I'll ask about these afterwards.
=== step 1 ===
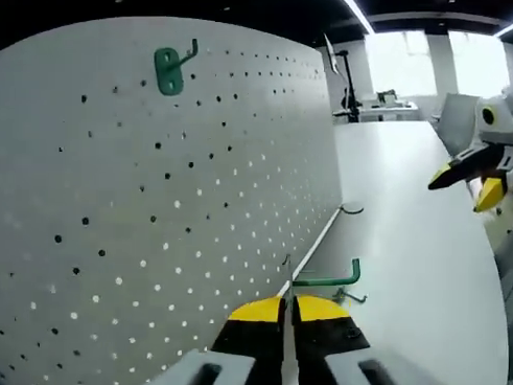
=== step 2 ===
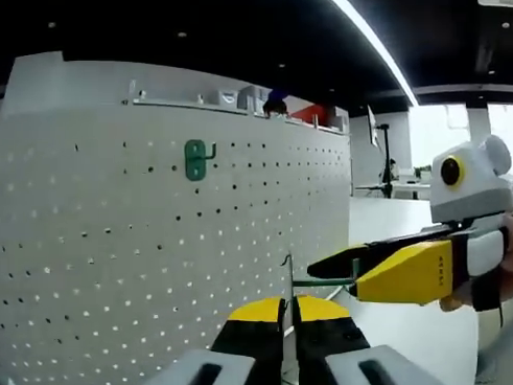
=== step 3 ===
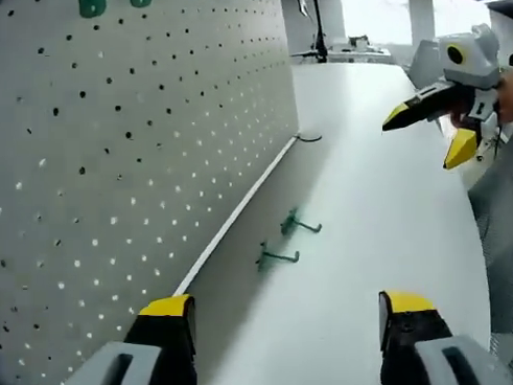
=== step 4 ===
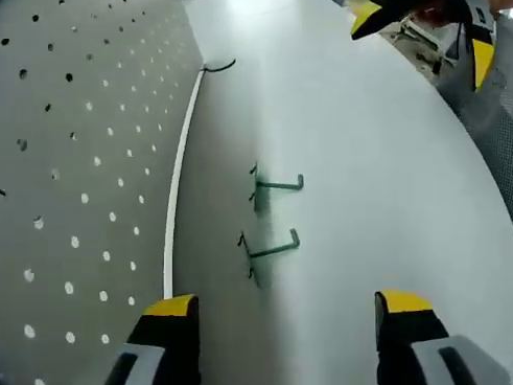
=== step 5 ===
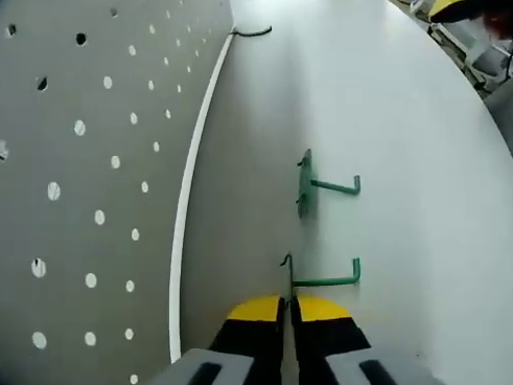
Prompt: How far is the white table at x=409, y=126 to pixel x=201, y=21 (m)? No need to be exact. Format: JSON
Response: {"value_m": 0.22}

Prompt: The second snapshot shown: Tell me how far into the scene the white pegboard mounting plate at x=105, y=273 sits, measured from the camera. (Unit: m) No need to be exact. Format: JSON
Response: {"value_m": 0.17}

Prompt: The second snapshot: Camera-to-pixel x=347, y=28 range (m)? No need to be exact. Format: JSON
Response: {"value_m": 2.17}

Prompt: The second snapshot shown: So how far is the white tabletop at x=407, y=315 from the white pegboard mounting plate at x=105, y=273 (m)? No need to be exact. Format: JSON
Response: {"value_m": 0.51}

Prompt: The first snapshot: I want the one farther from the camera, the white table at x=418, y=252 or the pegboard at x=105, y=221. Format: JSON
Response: {"value": "white table"}

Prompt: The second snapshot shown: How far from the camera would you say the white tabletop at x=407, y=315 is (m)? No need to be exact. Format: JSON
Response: {"value_m": 0.32}

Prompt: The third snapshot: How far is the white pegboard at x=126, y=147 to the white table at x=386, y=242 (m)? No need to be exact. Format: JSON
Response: {"value_m": 0.29}

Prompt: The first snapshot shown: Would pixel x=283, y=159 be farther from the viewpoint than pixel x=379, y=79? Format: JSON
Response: {"value": false}

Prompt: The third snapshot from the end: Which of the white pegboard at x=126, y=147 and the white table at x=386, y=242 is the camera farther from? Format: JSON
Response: {"value": "white table"}

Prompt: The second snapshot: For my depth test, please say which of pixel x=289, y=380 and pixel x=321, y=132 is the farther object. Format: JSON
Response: {"value": "pixel x=321, y=132"}

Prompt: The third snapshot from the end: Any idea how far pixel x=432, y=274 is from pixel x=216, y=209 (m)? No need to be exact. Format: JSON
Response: {"value_m": 0.28}

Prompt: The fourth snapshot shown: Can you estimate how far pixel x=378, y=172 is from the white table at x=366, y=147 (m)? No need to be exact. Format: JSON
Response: {"value_m": 0.03}

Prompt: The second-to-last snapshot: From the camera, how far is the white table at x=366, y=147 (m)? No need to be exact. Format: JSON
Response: {"value_m": 0.19}

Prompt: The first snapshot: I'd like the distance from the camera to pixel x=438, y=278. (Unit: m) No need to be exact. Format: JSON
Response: {"value_m": 0.23}

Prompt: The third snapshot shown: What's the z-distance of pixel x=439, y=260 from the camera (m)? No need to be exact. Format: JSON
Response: {"value_m": 0.18}

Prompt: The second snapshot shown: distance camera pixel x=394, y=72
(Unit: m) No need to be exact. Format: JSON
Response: {"value_m": 2.58}

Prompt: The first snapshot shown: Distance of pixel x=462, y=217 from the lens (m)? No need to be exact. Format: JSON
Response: {"value_m": 0.32}

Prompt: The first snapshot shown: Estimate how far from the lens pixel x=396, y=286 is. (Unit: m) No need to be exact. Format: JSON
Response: {"value_m": 0.26}

